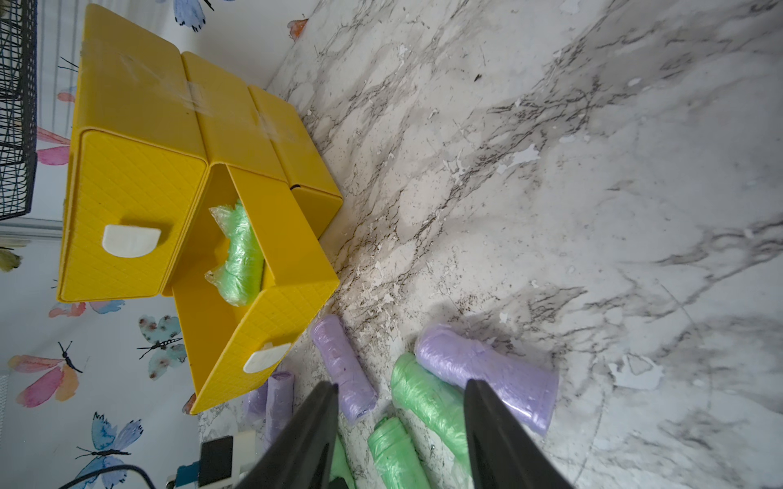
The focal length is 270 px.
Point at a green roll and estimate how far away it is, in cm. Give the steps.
Pixel: (398, 464)
Edge pixels: (375, 466), (415, 450)
Size in pixels = sqrt((415 - 375)**2 + (466 - 450)**2) = 43 px
Real size ~ 3.9 cm
Depth = focal length * real size / size in pixels = 270 * 3.9 / 43 = 24.5 cm
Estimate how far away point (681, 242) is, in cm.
16.2
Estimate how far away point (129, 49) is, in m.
0.26
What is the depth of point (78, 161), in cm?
19.0
